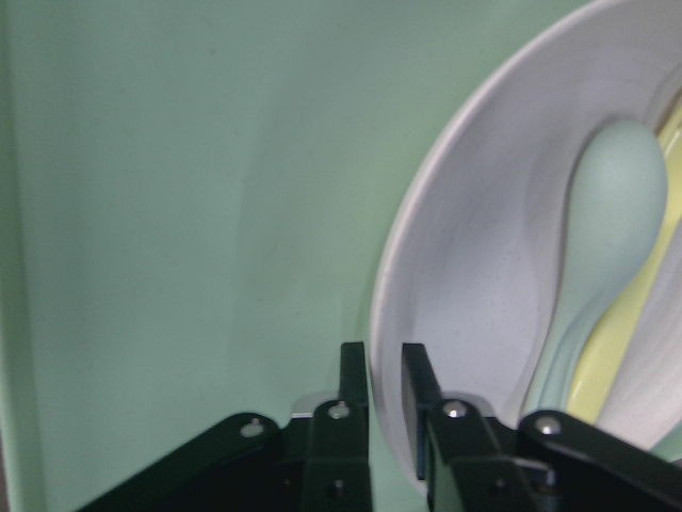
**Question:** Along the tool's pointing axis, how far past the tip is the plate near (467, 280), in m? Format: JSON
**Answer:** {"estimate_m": 0.020}

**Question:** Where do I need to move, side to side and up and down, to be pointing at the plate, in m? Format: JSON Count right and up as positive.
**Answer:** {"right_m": 0.029, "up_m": 0.026}

